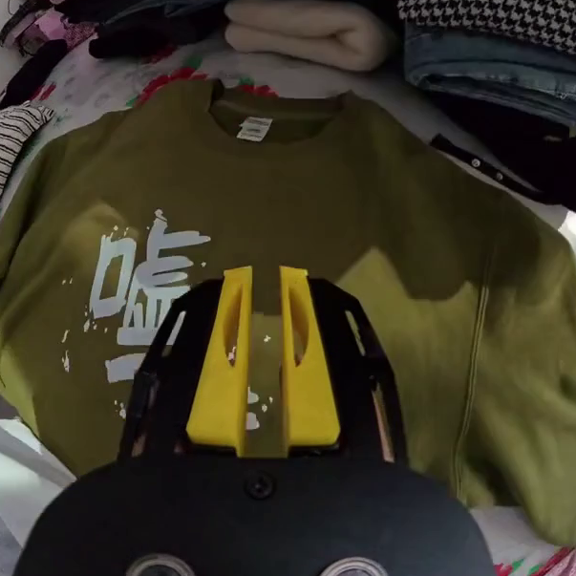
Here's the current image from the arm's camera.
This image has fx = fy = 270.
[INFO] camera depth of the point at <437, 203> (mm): 206
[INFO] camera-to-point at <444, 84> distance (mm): 175
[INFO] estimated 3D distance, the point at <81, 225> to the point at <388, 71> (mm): 423
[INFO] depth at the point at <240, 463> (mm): 49
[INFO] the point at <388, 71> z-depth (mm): 256
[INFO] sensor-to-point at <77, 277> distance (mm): 247
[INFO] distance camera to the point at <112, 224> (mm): 250
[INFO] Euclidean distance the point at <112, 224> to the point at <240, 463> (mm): 293
